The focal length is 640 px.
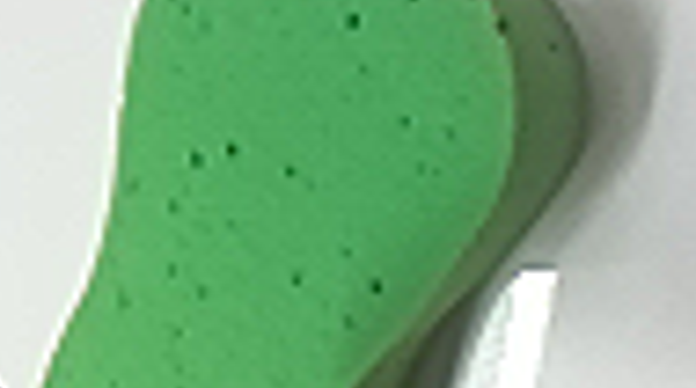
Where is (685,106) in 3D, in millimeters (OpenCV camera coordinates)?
(81, -21, 173)

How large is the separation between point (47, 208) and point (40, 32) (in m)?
0.102

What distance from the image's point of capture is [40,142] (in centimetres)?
35.2

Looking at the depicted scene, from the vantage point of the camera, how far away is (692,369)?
0.180 metres

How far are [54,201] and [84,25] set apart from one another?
0.103 meters

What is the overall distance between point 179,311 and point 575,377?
4.59 inches

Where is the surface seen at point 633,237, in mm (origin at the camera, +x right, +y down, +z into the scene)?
(74, 12, 183)

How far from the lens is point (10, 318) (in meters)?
0.369

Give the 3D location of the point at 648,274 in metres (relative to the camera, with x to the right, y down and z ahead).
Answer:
(0.077, 0.021, 0.182)

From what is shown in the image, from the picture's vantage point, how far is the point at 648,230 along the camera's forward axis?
0.180 meters

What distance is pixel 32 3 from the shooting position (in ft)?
1.115

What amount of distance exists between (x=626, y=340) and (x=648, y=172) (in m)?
0.046

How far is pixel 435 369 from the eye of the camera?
21.4cm

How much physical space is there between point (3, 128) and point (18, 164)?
24mm

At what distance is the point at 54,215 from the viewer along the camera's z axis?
0.354 metres

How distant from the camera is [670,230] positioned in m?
0.178

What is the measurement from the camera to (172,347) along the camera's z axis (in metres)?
0.195
